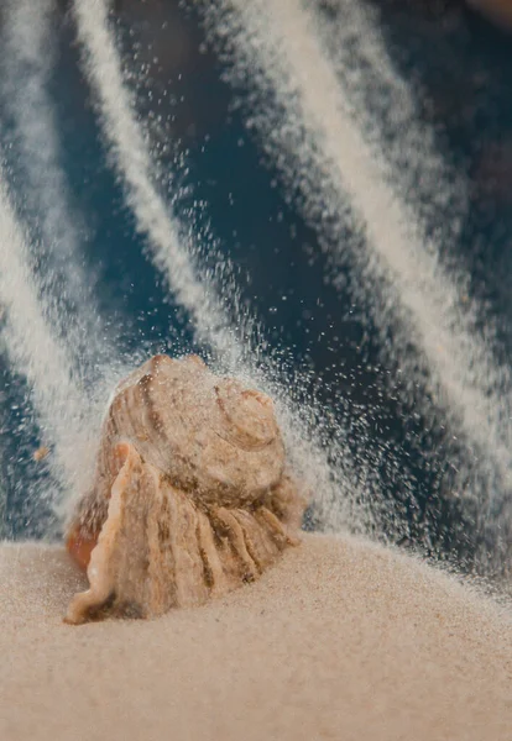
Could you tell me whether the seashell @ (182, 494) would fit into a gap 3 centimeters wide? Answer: Nope
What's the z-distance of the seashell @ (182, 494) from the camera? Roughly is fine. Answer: 25 centimeters
